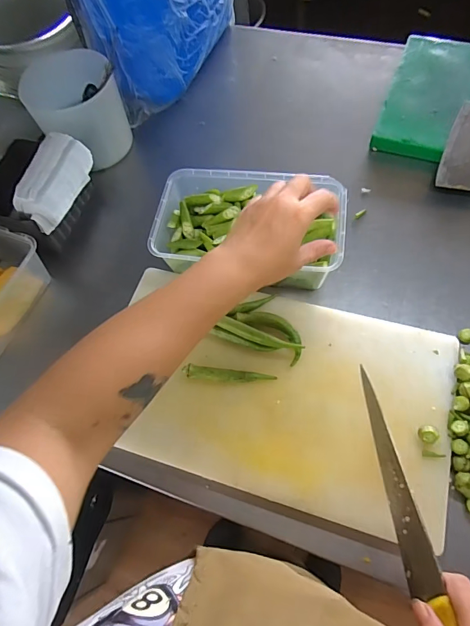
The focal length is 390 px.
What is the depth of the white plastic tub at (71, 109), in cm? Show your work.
Edge pixels: (55, 52), (95, 171)
Physical span ≈ 20.8 cm
Span in the image = sqrt((95 - 55)^2 + (171 - 52)^2) = 126 px
Depth = focal length * physical span / span in the image = 390 * 20.8 / 126 = 64.4 cm
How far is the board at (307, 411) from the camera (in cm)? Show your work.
Edge pixels: (117, 443), (446, 521)
Physical span ≈ 40.4 cm
Span in the image = sqrt((446 - 117)^2 + (521 - 443)^2) = 338 px
Depth = focal length * physical span / span in the image = 390 * 40.4 / 338 = 46.6 cm
